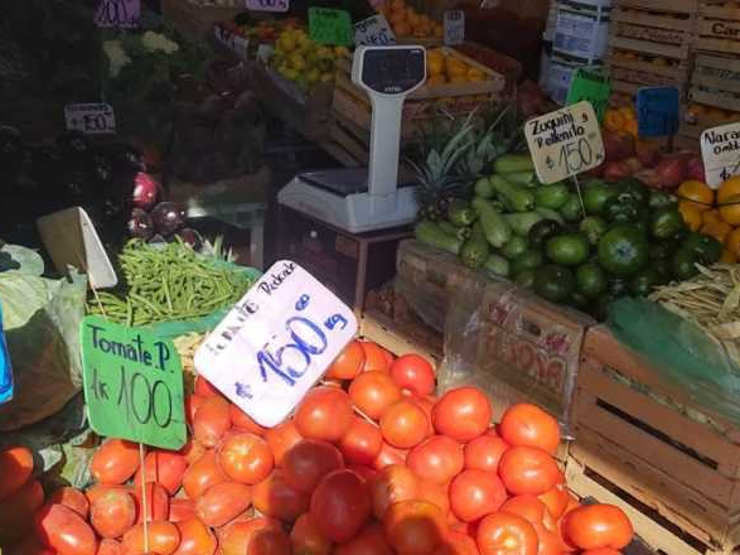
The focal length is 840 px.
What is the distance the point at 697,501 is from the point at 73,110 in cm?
338

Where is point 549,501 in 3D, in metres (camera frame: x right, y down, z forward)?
(0.44, 0.55, 2.07)

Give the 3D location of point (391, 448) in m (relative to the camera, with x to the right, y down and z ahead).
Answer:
(0.05, 0.44, 2.17)

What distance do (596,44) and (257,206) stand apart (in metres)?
3.28

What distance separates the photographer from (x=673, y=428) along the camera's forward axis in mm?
2719

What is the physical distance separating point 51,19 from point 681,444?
3356 mm

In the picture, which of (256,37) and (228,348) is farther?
(256,37)

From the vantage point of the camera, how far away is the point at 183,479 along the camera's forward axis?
2195 mm

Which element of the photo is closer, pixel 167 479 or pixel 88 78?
pixel 167 479

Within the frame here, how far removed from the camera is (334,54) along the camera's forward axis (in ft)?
18.6

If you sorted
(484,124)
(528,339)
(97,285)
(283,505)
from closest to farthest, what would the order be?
1. (283,505)
2. (97,285)
3. (528,339)
4. (484,124)

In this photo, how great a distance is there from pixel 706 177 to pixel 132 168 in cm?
263

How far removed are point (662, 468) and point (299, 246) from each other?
2.10m

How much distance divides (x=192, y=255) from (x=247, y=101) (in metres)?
1.59

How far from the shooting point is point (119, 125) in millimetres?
4454

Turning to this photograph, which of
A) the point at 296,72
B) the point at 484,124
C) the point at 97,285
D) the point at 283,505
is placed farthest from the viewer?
the point at 296,72

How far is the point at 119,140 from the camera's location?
4275mm

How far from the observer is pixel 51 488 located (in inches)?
84.9

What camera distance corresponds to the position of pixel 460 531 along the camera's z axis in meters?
1.97

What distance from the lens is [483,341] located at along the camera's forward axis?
344cm

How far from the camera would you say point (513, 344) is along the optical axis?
10.9ft

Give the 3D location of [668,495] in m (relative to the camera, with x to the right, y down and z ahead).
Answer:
(0.98, 0.71, 2.78)

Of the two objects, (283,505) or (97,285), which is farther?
(97,285)
